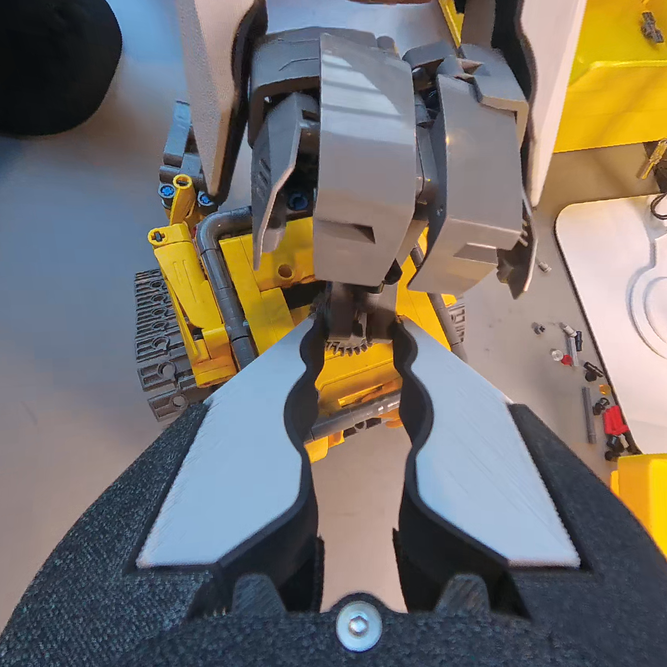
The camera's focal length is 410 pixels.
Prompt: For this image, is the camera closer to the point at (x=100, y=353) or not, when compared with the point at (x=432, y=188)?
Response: no

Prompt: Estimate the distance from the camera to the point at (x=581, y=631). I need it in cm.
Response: 4.9 cm

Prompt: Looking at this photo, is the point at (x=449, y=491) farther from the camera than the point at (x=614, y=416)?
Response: no

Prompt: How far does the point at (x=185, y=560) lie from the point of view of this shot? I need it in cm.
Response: 6.3 cm

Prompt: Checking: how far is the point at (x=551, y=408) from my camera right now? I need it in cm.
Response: 29.1 cm

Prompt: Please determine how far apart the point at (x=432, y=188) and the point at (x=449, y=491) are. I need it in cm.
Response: 7.4 cm

